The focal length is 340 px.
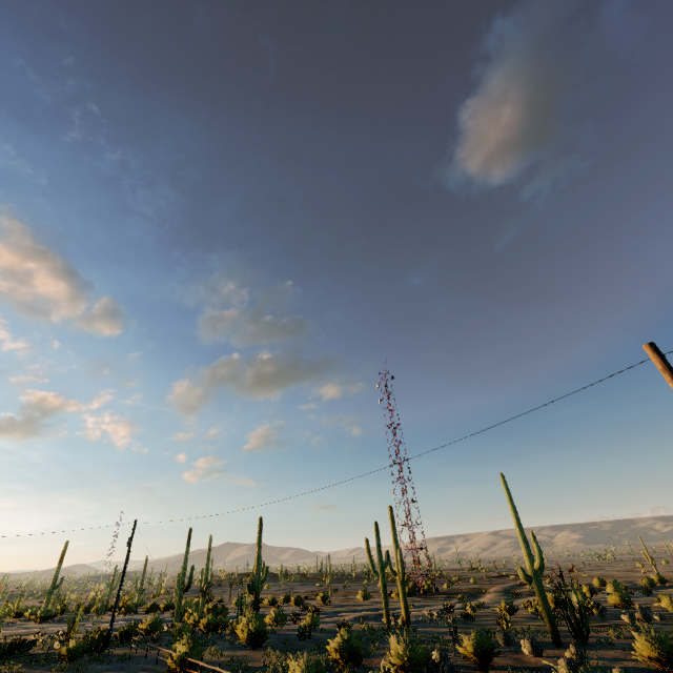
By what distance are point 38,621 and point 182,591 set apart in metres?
37.6

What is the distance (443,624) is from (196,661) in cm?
2391

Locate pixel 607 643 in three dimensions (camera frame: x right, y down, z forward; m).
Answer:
(17.36, 19.66, 21.58)

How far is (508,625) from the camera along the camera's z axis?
28.0 m

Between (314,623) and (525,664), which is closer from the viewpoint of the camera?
(525,664)

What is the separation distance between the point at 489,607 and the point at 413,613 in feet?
51.6

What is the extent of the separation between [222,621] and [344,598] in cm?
5429

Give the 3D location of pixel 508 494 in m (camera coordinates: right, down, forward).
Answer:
(13.63, 12.54, 26.67)

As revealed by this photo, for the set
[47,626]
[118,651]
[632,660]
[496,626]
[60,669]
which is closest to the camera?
[632,660]

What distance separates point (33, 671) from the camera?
21.8m

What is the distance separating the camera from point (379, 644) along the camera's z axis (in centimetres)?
2489

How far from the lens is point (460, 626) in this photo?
3023cm

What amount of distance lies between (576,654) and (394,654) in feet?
30.7

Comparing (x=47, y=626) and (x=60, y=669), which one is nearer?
(x=60, y=669)

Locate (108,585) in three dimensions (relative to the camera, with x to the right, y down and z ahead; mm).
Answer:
(-44569, 48686, 65875)

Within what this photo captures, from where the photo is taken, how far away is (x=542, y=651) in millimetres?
19609

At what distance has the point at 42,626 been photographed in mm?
45531

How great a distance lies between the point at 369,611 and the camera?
47906mm

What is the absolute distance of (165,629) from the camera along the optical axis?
35.7 metres

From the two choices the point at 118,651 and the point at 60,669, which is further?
the point at 118,651

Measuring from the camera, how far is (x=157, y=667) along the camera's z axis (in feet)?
69.3

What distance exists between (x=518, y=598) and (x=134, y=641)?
6250cm

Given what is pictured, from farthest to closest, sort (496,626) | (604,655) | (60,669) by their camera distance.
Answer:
(496,626) → (60,669) → (604,655)
